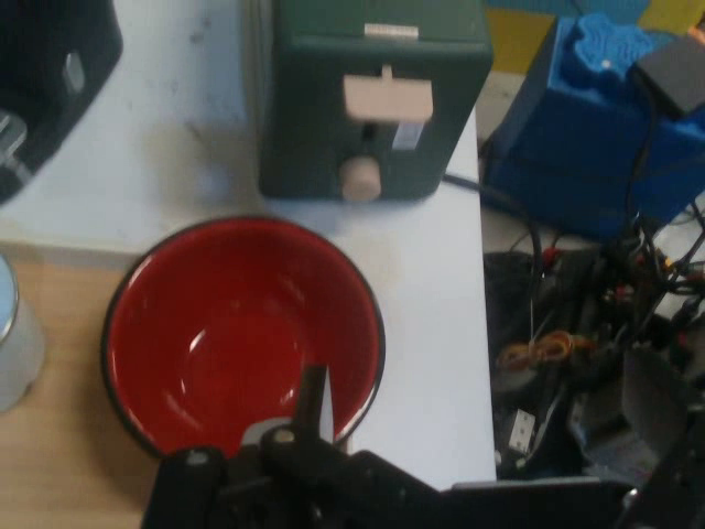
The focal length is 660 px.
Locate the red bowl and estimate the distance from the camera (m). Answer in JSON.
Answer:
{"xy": [242, 330], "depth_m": 0.432}

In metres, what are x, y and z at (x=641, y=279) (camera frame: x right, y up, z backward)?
(0.318, -0.017, -0.741)

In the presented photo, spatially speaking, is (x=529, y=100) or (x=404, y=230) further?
(x=529, y=100)

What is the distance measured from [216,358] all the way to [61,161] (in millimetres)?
189

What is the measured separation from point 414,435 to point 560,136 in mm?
714

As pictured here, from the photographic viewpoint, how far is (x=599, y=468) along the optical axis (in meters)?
0.745

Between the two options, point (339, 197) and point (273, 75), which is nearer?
point (273, 75)

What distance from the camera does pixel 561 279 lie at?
2.685 ft

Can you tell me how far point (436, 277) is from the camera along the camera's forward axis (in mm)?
490

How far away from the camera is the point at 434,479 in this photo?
16.64 inches

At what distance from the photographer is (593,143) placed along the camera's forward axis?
101.3cm

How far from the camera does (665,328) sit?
2.337ft

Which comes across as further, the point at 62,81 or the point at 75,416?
the point at 62,81

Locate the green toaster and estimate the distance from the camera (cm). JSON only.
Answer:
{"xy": [375, 99], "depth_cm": 36.4}

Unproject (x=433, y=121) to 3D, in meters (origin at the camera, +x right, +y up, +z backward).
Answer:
(0.051, 0.090, -0.422)

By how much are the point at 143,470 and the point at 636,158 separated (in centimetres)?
86.6

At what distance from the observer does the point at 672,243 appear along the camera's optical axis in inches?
48.89

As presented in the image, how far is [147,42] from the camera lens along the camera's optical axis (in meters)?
0.542

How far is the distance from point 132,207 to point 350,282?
173 mm
